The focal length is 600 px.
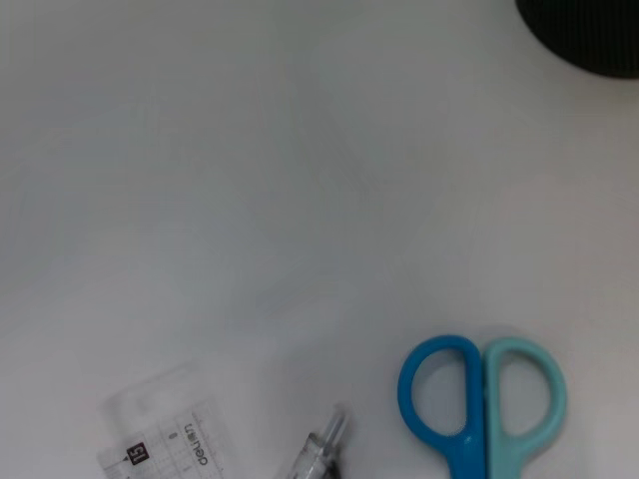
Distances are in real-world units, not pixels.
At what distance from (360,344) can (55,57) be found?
145mm

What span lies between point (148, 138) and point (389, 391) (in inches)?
4.65

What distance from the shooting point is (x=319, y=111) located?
21.3 cm

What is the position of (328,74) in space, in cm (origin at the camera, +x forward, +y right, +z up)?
(21.5, 0.1, 5.9)

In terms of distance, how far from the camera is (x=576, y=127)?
215 millimetres

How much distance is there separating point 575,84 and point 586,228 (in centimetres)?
5.2

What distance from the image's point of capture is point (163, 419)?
0.19 metres

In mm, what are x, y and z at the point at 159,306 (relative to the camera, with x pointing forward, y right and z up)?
(199, -55, -22)

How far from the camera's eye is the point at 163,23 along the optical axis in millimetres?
216

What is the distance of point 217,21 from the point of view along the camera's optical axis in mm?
217

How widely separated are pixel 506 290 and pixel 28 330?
0.16 meters

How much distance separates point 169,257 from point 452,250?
95mm

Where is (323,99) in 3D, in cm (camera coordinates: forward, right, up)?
(21.3, -0.1, 5.0)

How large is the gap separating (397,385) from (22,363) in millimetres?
120

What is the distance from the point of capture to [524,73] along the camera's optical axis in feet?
0.71

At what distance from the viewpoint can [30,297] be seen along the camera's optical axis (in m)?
0.20

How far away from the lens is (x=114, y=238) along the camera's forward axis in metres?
0.20

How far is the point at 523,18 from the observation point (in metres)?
0.22
